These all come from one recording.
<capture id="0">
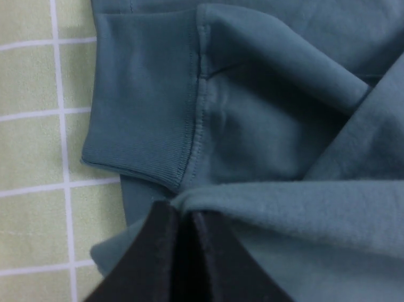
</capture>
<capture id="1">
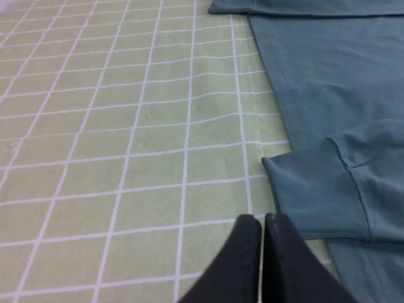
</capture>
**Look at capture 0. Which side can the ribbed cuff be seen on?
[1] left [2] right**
1

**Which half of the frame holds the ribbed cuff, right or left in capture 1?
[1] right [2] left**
1

